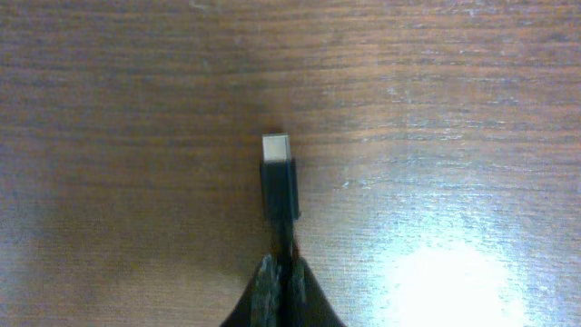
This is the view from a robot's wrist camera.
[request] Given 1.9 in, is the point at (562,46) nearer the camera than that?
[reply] no
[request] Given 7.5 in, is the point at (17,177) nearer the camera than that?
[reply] yes
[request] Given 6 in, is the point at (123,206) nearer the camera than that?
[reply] yes
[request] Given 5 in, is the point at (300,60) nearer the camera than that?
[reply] yes
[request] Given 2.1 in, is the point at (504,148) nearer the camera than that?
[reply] no
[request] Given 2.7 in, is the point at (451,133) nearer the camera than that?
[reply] no
